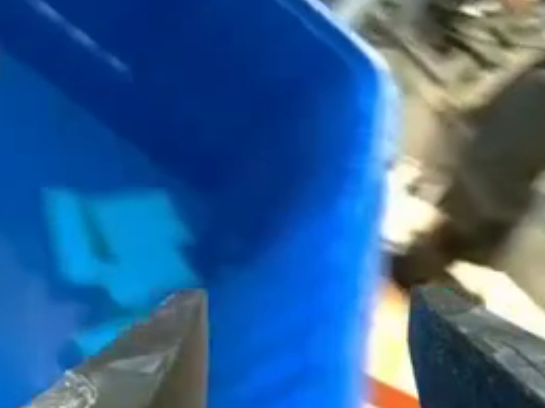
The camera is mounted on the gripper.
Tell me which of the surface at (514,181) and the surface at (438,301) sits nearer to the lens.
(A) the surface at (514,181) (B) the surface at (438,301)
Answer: (B)
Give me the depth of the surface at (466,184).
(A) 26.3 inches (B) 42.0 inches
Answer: (A)
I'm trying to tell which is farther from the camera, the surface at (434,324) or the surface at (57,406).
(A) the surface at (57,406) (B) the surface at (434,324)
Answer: (B)
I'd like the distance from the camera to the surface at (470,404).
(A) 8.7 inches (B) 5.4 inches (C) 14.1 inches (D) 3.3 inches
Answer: (D)
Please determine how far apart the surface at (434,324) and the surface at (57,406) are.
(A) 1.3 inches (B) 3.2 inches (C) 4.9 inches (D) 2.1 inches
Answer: (D)
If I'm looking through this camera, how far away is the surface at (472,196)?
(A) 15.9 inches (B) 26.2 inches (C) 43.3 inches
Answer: (B)
